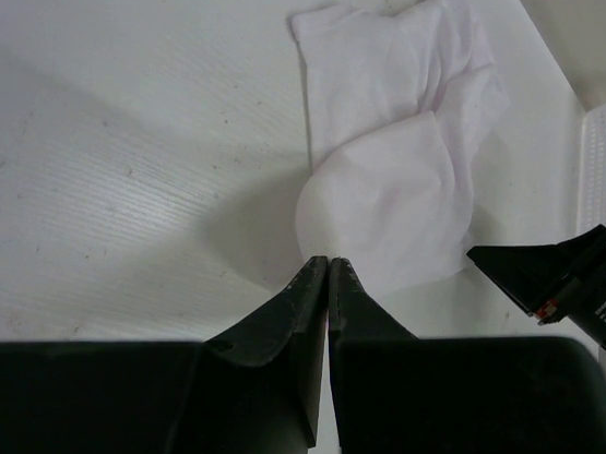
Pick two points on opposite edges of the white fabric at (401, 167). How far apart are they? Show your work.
Real span ≈ 24.1 cm
Endpoints: (398, 14), (404, 286)
Apparent span = √((404 - 398)² + (286 - 14)²) = 272 px
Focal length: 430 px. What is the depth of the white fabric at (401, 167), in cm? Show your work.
Distance = focal length × real span / apparent span = 430 × 24.1 / 272 = 38.1 cm
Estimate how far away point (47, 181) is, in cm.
18.9
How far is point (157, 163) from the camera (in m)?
0.224
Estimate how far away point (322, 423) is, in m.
0.112
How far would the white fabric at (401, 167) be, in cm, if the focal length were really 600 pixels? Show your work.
Distance = focal length × real span / apparent span = 600 × 24.1 / 272 = 53.2 cm
